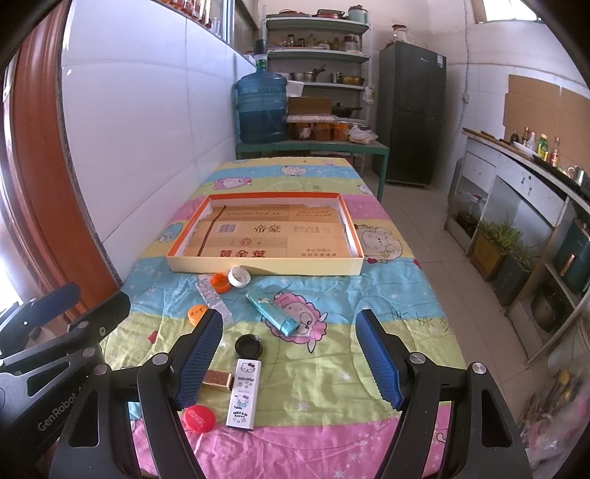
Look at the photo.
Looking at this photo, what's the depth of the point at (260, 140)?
108.1 cm
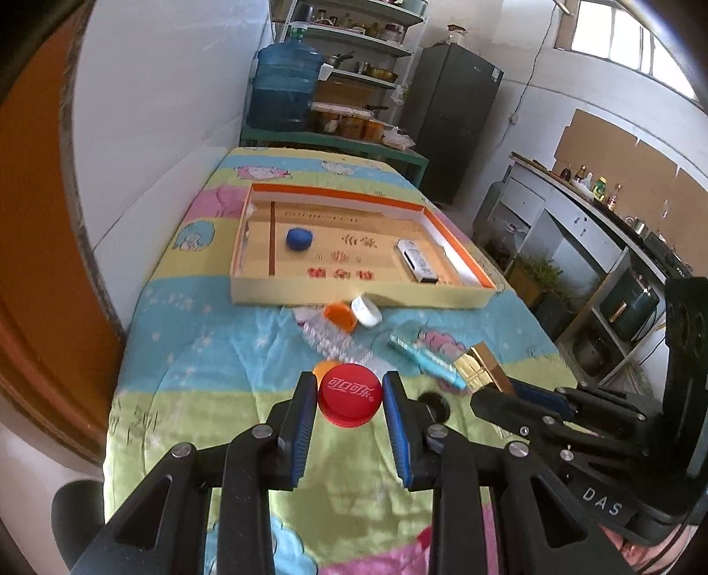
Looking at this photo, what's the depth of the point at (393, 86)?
156.5 cm
